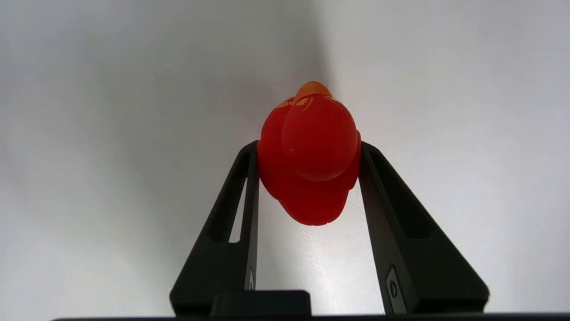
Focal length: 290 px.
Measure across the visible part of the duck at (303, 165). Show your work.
Real size ≈ 4.9 cm
Edge pixels: (271, 195), (353, 120)
Size in the image = √((353 - 271)² + (195 - 120)²) = 111 px
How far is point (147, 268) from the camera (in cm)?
15.3
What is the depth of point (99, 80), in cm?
13.5
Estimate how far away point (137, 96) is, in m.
0.138
